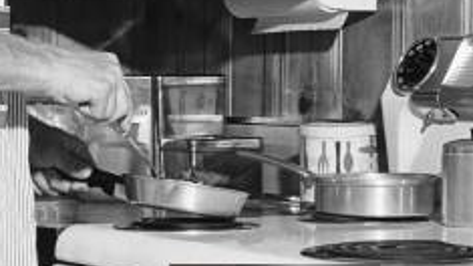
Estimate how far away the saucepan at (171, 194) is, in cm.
216.4
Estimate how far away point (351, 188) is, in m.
2.20
